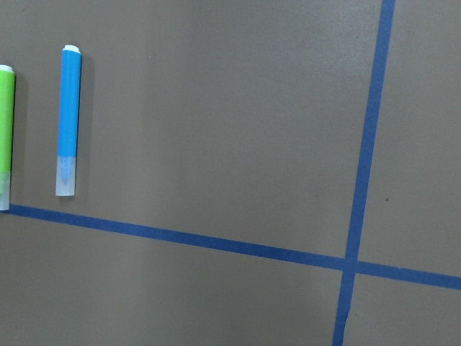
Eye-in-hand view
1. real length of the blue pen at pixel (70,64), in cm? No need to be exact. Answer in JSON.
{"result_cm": 13}
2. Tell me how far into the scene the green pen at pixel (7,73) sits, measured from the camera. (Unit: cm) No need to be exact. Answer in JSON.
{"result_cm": 30}
